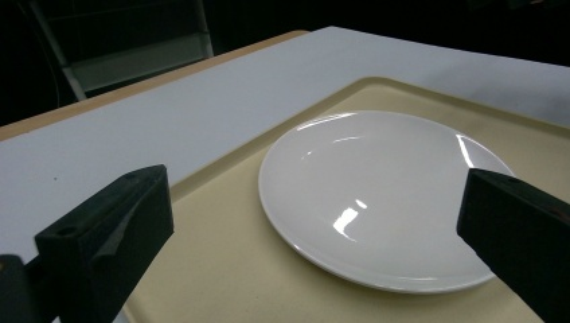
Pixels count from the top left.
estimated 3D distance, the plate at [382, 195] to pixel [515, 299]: 10.4 cm
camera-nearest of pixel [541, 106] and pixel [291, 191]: Pixel [291, 191]
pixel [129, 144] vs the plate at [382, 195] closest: The plate at [382, 195]
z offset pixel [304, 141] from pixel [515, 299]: 12.9 cm
